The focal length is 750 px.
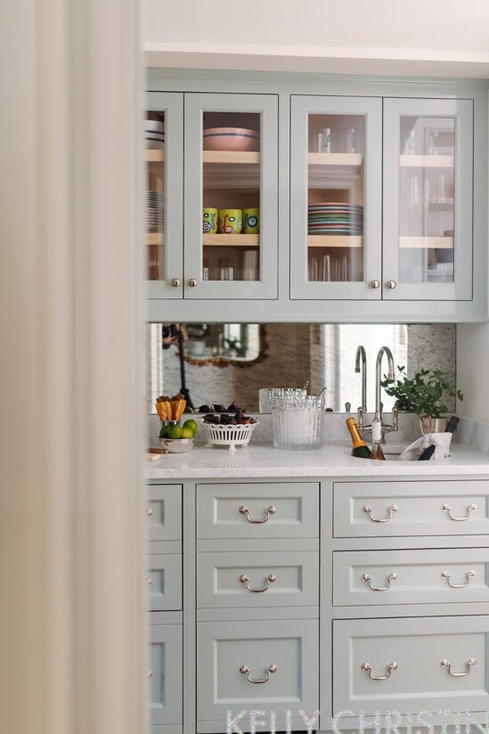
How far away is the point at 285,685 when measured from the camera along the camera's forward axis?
8.20ft

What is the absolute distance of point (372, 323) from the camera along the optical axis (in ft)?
9.96

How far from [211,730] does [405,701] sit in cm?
65

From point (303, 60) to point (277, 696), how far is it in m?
2.14

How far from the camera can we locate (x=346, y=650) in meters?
2.50

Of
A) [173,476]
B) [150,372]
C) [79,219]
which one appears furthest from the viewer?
[150,372]

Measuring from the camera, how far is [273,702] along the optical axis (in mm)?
2491

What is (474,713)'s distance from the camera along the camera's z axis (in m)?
2.55

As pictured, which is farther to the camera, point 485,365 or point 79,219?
point 485,365

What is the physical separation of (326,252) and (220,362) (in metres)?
0.64

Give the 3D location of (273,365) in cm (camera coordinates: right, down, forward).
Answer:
(12, -1, 304)

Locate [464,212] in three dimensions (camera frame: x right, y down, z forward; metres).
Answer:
(0.82, -0.57, 2.76)

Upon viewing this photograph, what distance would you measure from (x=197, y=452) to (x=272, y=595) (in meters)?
0.58

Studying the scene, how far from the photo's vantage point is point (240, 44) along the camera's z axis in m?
2.50

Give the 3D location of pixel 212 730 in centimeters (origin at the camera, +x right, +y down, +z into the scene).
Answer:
(-10, 118, 248)

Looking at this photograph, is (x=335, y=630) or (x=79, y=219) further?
(x=335, y=630)

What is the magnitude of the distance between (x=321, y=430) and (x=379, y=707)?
96 cm

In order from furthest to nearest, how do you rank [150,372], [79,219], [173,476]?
1. [150,372]
2. [173,476]
3. [79,219]

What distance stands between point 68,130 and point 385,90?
2.64m

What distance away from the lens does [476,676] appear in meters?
2.55

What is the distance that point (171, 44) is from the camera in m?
2.49

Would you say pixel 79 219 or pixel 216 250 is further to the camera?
pixel 216 250

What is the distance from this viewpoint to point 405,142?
2738 mm
